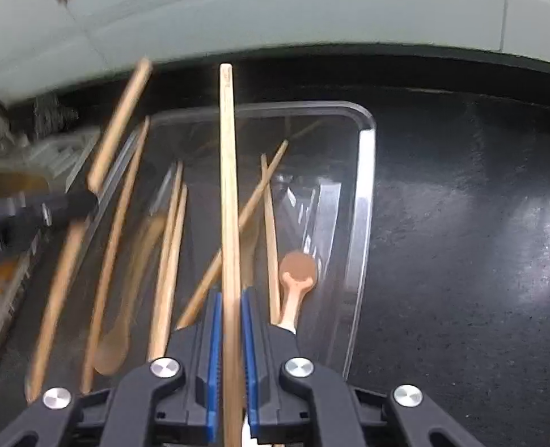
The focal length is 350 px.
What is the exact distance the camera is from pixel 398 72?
0.944 ft

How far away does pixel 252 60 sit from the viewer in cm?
32.1

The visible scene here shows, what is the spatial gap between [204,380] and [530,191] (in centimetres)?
26.7

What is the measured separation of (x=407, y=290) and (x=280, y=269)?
0.086m

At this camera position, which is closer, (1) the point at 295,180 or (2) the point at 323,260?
(2) the point at 323,260

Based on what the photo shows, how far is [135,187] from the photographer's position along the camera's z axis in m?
0.278

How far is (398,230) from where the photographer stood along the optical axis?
0.768 feet

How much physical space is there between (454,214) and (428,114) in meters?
0.101

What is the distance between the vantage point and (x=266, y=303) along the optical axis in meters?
0.224

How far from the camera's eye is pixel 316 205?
258 mm

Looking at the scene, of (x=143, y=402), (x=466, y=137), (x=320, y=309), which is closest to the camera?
(x=143, y=402)

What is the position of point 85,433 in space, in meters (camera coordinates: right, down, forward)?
(-0.041, 0.048, 0.060)

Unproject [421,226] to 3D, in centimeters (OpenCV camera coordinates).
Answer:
(10.4, 0.2, 23.1)

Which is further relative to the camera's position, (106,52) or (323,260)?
(106,52)

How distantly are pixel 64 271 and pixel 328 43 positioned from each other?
0.290 metres

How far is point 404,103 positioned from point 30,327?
0.417 meters

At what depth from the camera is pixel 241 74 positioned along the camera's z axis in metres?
0.341

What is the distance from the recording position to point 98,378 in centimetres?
21.9

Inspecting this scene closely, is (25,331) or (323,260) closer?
(323,260)

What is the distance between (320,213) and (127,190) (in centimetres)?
15.6

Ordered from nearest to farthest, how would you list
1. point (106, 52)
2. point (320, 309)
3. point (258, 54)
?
1. point (320, 309)
2. point (258, 54)
3. point (106, 52)

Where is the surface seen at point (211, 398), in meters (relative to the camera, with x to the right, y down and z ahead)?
(-0.014, 0.041, 0.073)

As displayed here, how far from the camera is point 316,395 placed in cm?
7.1
